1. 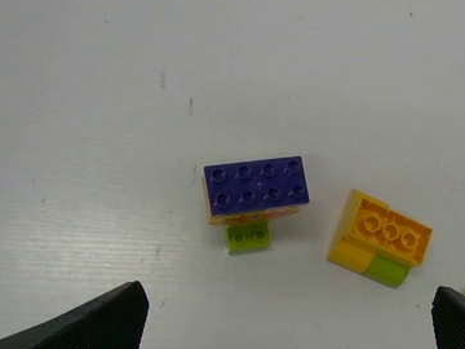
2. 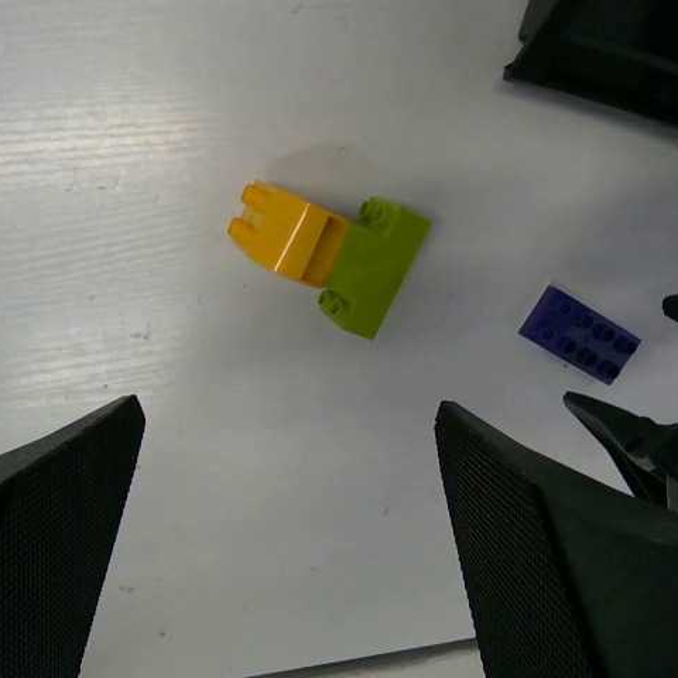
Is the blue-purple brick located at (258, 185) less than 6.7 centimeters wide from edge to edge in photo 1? Yes
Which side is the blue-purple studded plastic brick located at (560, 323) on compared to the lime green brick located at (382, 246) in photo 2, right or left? right
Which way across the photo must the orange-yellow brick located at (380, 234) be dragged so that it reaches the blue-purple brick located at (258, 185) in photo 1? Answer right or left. left
